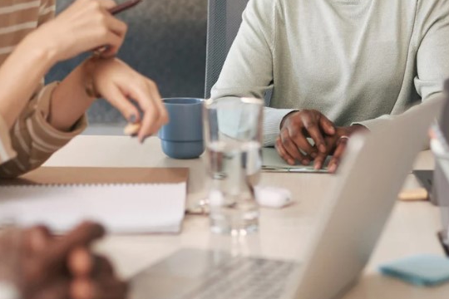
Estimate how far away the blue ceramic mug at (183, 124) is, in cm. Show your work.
Edge pixels: (181, 97), (181, 159)
True size ≈ 10.8 cm
Apparent size = 159 - 97 = 62 px
Focal length ≈ 920 px
Distance from the camera = focal length × true size / apparent size = 920 × 10.8 / 62 = 160.3 cm
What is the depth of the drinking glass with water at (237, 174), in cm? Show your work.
Edge pixels: (233, 96), (233, 234)
True size ≈ 17.4 cm
Apparent size = 234 - 96 = 138 px
Distance from the camera = focal length × true size / apparent size = 920 × 17.4 / 138 = 116.0 cm
